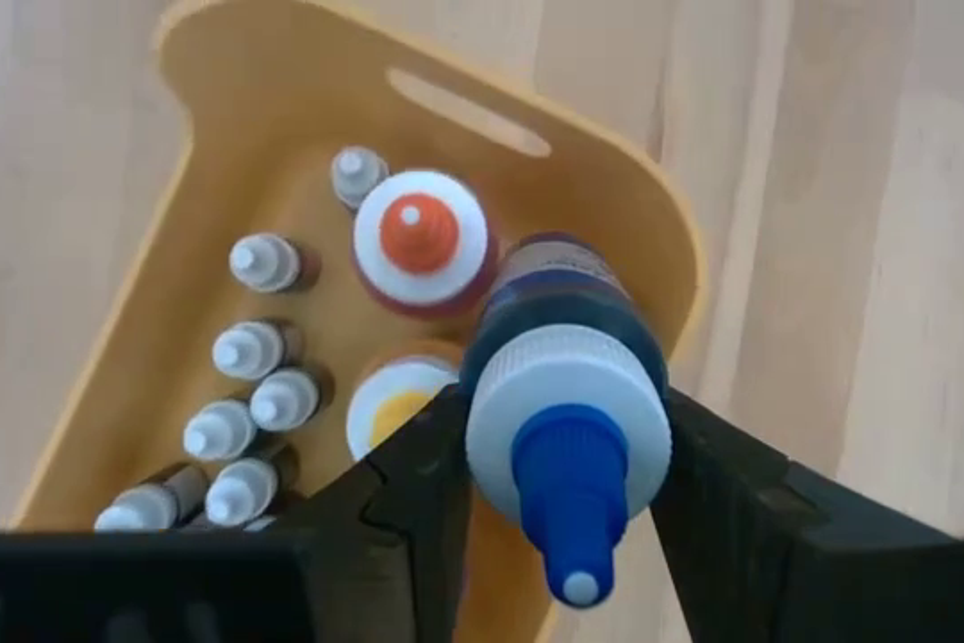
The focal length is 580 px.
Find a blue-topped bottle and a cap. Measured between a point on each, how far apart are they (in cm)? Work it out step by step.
Blue-topped bottle: at (565, 365), depth: about 7.7 cm
Cap: at (218, 434), depth: about 17.2 cm
Difference in the image plane: about 9.4 cm
Depth difference = 17.2 - 7.7 = 9.5 cm
Straight-line distance = sqrt(difference in the image plane^2 + depth difference^2) = sqrt(9.4^2 + 9.5^2) = 13.4 cm
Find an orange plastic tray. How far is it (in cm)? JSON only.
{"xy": [295, 81], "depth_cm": 15.7}
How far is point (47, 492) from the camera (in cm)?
16.7
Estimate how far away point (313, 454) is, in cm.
21.1
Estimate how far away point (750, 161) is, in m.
0.218
